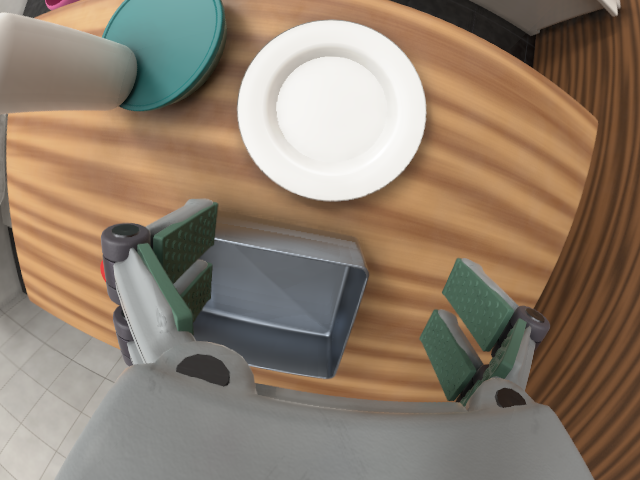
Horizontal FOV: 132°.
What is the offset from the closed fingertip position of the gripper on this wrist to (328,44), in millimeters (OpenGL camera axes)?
(3, 212, -100)

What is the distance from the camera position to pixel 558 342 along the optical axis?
60.6cm

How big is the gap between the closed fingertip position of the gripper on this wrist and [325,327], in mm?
249

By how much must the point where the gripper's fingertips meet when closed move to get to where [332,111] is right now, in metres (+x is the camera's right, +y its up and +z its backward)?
(0.008, 0.149, -0.134)

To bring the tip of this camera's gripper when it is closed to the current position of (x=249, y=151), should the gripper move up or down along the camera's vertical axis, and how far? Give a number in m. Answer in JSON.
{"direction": "up", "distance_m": 0.108}

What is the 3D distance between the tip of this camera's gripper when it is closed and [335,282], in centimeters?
20.8

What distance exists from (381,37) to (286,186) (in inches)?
7.22

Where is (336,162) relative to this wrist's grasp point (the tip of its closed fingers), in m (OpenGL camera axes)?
(0.012, 0.099, -0.152)

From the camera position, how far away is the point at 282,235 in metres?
0.27

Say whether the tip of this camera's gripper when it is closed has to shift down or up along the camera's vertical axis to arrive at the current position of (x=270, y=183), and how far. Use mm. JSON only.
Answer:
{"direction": "up", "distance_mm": 80}

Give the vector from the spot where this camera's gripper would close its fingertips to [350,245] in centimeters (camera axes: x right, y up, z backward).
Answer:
(2.6, 1.3, -15.3)

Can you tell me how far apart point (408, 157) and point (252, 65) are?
183mm

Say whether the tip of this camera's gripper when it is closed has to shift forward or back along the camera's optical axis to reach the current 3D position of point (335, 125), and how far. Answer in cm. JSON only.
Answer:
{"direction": "forward", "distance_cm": 13.9}

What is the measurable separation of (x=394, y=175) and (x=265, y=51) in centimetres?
18.2

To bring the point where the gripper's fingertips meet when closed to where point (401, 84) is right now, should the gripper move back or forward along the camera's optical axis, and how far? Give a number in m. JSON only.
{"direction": "forward", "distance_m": 0.112}

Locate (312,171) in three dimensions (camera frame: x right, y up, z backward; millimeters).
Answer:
(-8, 69, -274)

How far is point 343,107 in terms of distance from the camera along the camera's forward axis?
260 millimetres

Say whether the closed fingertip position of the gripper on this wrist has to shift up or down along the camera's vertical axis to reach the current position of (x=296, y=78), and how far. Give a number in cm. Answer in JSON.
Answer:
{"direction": "up", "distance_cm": 18.3}

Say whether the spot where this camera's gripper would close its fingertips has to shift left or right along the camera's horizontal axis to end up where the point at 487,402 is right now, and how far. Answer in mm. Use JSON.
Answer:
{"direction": "right", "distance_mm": 26}

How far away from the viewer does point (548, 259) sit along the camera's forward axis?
32.2cm
